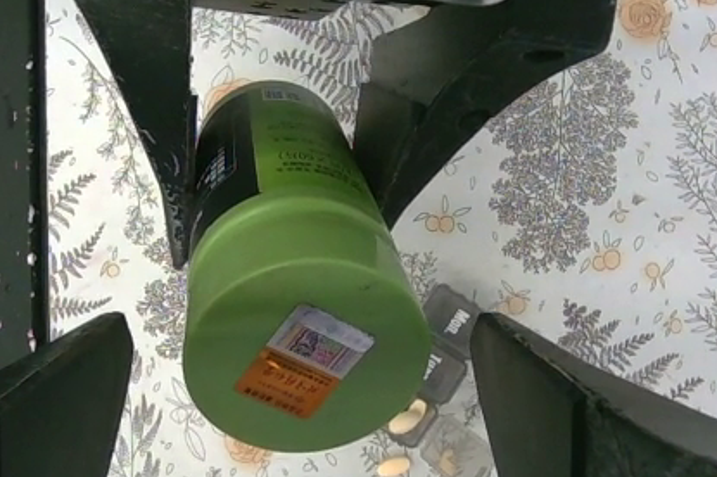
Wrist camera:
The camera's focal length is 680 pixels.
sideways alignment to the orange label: Left by 4 millimeters.
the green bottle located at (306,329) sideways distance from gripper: Right by 2 millimeters.
